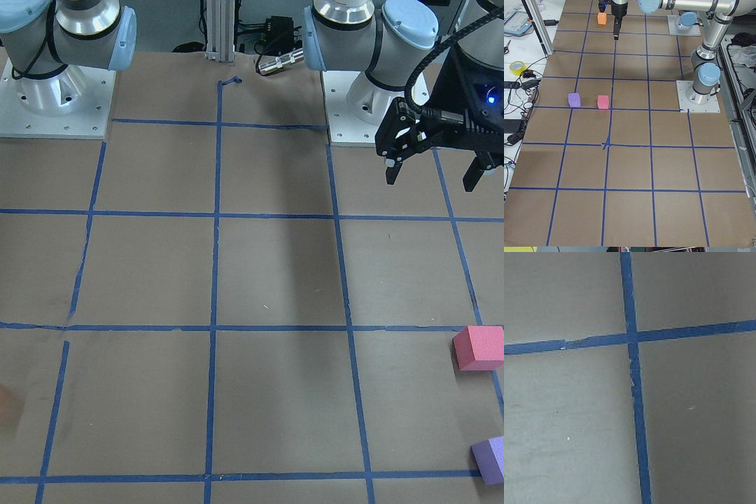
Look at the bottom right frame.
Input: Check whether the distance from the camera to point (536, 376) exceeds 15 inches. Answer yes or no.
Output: Yes.
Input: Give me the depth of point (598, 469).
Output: 20.2 inches.
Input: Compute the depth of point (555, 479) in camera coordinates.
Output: 20.2 inches.
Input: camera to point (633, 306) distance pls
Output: 19.4 inches.
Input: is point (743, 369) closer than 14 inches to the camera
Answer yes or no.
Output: No.
